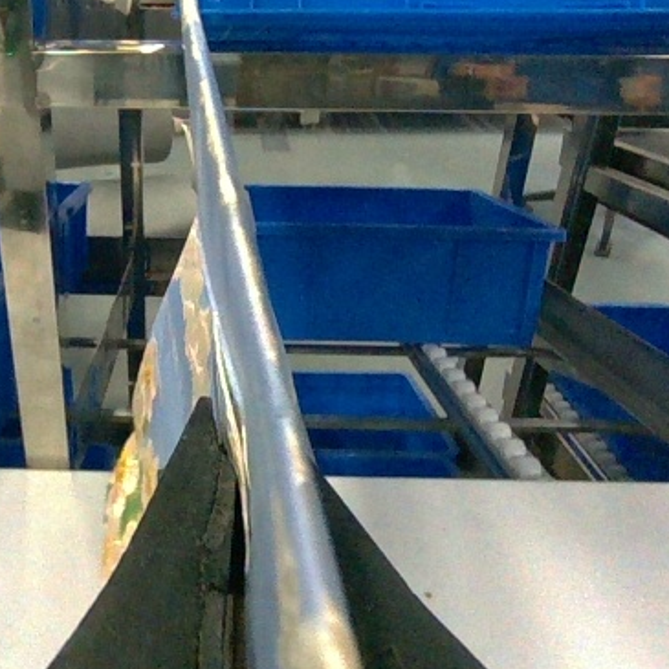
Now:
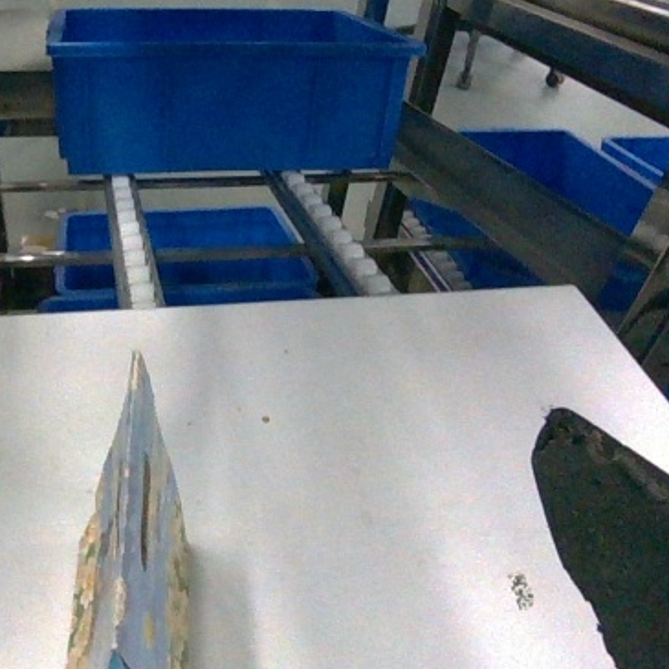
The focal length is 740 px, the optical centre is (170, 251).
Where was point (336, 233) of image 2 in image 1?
[481, 411]
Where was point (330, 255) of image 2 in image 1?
[476, 432]
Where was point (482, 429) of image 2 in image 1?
[653, 631]
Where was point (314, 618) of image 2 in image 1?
out of view
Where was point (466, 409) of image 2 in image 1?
[633, 607]
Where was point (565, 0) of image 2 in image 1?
out of view
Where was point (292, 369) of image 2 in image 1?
[451, 548]
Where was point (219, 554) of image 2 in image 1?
out of view
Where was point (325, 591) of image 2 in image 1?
out of view
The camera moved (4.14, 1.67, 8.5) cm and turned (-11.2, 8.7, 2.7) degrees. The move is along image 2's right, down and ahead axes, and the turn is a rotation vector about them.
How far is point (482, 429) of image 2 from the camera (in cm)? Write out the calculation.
In image 1: (653, 631)
Lens distortion: small
With the camera's turn undone = (653, 631) rotated by (11.2, -8.7, -2.7) degrees = (491, 424)
Disparity in x = 491 − 482 = 9 px, too small to triangulate
Depth by eye ≈ 46.4 cm
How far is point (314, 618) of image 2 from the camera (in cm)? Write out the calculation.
In image 1: out of view, so can't triangulate
Depth by eye ≈ 36.2 cm
